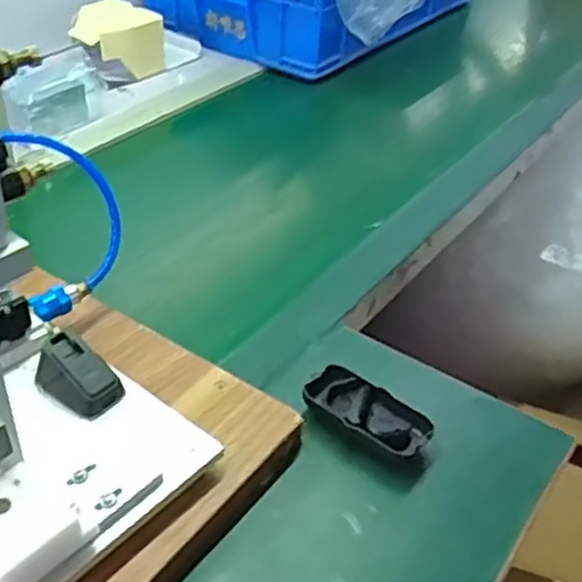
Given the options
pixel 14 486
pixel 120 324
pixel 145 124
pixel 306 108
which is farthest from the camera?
pixel 306 108

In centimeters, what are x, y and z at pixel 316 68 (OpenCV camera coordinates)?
(3.9, -34.4, 117.3)

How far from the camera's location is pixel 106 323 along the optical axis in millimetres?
704

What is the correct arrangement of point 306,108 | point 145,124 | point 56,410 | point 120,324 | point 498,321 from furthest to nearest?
point 498,321 > point 306,108 > point 145,124 > point 120,324 > point 56,410

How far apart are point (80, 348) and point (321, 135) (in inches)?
29.66

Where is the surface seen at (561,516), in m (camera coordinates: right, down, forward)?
(0.478, 0.398, 1.335)

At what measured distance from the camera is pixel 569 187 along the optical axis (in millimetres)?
1317

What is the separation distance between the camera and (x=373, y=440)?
60.8 centimetres

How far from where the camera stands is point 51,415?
56.3cm

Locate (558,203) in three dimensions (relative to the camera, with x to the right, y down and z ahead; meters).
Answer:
(0.462, -0.152, 1.316)

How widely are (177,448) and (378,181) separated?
2.462ft

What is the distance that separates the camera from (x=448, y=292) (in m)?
1.446

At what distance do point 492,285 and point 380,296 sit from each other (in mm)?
617

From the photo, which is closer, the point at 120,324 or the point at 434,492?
the point at 434,492

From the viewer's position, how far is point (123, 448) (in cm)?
54.0

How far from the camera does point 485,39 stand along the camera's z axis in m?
2.503

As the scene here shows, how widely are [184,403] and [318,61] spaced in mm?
711

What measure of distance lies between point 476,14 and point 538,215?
1.435 m

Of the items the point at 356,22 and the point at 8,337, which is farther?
the point at 356,22

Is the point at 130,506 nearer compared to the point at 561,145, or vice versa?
the point at 130,506

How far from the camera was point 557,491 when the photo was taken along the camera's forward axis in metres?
1.320

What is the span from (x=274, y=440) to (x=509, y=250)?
0.877 m

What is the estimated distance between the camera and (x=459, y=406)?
661mm
